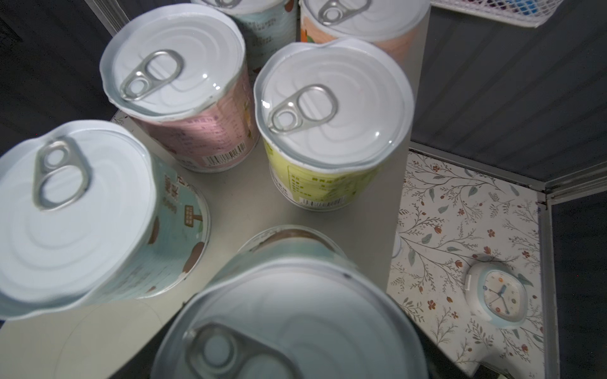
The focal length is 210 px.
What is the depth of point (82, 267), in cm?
7.9
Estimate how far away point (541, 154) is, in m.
0.48
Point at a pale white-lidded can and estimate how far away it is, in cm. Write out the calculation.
Position in the image: (336, 104)
Endpoints: (264, 140), (413, 99)
Size in the image = √((413 - 264)² + (140 - 99)²) = 155 px
Physical size ≈ 7.2 cm
Depth = focal length · physical size / size in the image = 210 · 7.2 / 155 = 9.8 cm
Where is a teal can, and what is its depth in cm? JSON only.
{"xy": [266, 19], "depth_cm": 13.1}
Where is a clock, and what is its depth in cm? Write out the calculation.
Position in the image: (496, 294)
Endpoints: (484, 319), (509, 272)
Size in the image = √((509 - 484)² + (319 - 272)²) = 53 px
Physical size ≈ 10.4 cm
Depth = focal length · physical size / size in the image = 210 · 10.4 / 53 = 41.2 cm
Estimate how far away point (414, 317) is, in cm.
42.8
